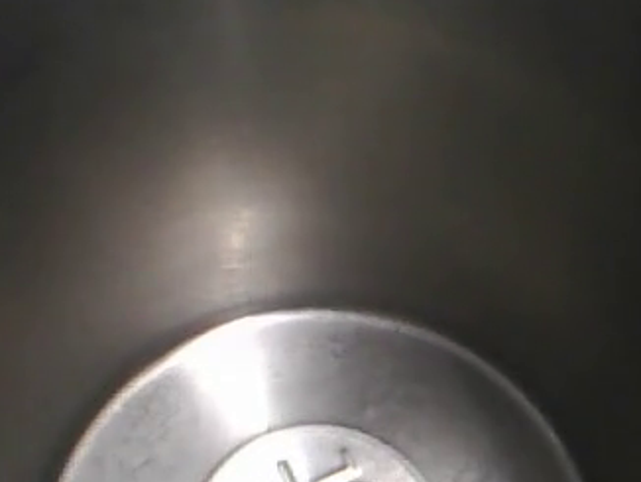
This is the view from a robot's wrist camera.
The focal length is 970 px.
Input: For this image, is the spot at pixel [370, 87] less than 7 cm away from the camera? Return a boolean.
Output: false
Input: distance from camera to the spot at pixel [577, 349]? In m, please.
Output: That's 0.117 m.
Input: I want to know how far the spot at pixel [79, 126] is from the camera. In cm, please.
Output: It's about 10.5 cm away.
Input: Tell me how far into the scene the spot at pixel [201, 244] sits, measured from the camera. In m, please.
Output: 0.126 m.
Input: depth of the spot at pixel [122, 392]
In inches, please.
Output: It's 5.0 in away.
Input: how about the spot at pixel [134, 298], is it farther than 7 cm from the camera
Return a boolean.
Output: true
